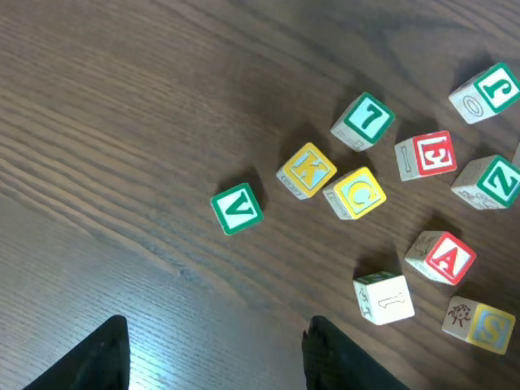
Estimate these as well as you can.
Of the yellow-faced cube at 354,193 and the green-faced cube at 489,183, the fingers are closer to the yellow-faced cube.
